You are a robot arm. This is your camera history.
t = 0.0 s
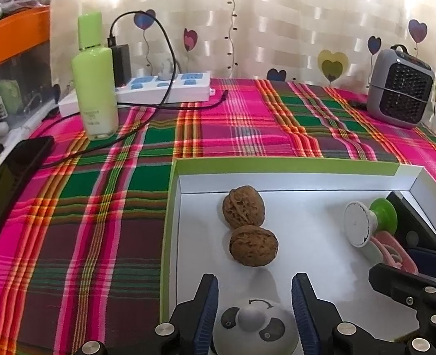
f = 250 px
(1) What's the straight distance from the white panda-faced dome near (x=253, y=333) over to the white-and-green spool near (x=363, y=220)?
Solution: ~10.8 cm.
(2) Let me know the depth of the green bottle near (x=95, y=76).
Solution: ~24.0 cm.
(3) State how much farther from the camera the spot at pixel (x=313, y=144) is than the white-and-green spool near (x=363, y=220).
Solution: ~11.7 cm.
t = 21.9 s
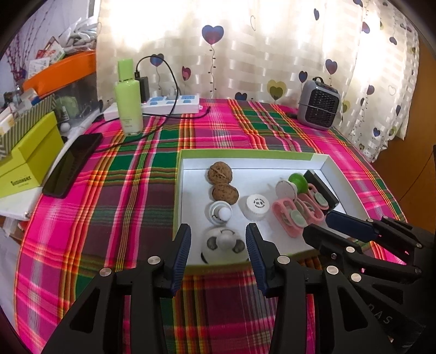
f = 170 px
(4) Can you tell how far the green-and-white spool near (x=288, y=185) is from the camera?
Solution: ~18.8 cm.
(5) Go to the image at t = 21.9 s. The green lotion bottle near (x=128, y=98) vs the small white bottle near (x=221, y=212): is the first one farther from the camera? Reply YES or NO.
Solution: YES.
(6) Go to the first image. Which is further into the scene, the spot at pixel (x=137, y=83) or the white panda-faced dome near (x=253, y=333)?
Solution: The spot at pixel (x=137, y=83).
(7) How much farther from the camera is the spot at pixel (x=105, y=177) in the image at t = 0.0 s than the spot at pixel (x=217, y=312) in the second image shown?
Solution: 11.0 cm.
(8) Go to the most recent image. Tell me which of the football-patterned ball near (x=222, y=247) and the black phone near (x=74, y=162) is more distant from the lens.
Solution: The black phone.
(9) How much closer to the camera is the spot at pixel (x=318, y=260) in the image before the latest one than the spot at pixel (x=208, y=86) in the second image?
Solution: 30.1 cm.
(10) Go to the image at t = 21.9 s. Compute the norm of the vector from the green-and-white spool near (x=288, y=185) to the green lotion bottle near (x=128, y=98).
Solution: ~28.9 cm.
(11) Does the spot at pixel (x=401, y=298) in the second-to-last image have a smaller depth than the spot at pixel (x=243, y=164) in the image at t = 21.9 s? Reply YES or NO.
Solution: YES.
